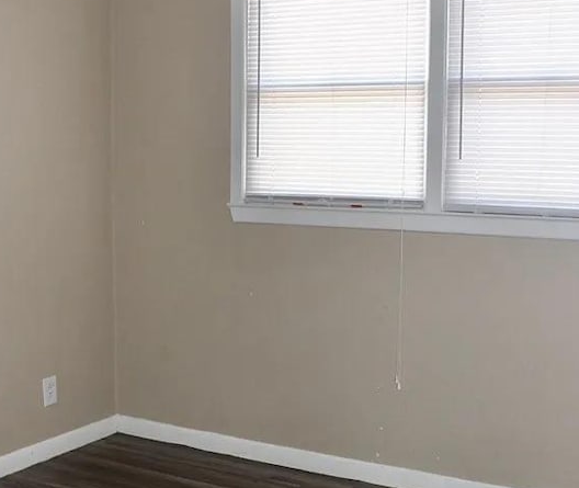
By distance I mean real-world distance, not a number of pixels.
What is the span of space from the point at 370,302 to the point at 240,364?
71cm

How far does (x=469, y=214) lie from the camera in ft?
11.8

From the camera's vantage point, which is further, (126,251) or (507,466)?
(126,251)

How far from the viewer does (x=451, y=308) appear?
368 centimetres

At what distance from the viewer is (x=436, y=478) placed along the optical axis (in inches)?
148

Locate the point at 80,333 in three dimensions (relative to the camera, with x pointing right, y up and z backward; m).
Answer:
(-0.98, -0.42, -4.28)

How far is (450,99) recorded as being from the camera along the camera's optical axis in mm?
3607

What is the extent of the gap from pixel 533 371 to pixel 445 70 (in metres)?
1.21

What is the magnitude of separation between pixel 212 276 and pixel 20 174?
957 millimetres

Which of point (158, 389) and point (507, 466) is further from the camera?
point (158, 389)

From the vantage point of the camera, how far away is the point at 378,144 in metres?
3.76

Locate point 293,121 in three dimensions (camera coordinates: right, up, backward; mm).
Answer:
(16, 522, -3933)

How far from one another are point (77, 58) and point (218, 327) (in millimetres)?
1384

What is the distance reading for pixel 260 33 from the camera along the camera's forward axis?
3966 millimetres

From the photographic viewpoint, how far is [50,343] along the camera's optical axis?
13.5ft

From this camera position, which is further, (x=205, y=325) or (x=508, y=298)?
(x=205, y=325)

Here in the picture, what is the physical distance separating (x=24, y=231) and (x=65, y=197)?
0.30m

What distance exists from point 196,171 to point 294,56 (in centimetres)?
70

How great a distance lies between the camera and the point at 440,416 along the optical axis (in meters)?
3.73

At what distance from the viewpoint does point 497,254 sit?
358cm

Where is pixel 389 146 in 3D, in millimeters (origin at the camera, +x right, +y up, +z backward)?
(404, 393, -3737)
